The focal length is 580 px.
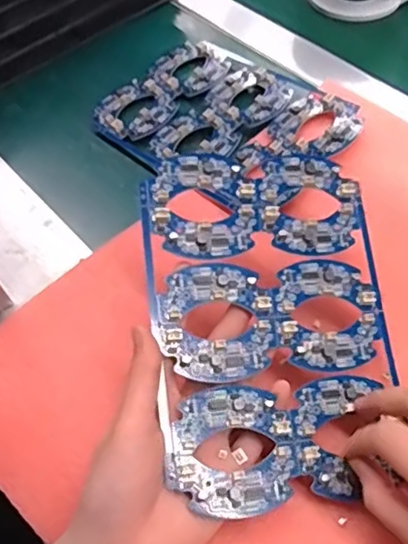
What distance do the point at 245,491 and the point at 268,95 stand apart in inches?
12.89

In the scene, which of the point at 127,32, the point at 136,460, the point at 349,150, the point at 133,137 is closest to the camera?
the point at 136,460

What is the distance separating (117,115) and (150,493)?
1.098 ft

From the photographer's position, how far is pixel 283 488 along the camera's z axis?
0.291 metres

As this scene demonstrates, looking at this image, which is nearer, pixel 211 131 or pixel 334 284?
pixel 334 284

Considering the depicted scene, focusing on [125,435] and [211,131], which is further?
[211,131]

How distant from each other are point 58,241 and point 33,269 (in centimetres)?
2.8

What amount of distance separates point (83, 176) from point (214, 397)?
0.248 meters

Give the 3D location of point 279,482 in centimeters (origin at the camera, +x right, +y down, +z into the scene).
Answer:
(3.9, 10.9, 29.2)

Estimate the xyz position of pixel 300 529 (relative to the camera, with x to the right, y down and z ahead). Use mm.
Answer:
(51, 136, 296)

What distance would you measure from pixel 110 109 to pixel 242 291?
0.826ft

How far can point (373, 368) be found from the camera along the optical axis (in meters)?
0.330

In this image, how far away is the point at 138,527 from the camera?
0.273 meters

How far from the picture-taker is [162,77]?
0.522 m

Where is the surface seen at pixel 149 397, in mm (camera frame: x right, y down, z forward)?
(-27, 63, 288)

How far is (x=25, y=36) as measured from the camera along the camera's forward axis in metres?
0.535

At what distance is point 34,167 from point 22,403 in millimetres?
215

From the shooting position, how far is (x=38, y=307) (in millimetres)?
385

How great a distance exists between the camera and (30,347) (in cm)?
37.1

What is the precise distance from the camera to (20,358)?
0.369m

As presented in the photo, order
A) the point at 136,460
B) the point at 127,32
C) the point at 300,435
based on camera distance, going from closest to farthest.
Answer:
the point at 136,460
the point at 300,435
the point at 127,32

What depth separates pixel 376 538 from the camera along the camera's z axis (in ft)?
0.949

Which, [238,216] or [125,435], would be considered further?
[238,216]
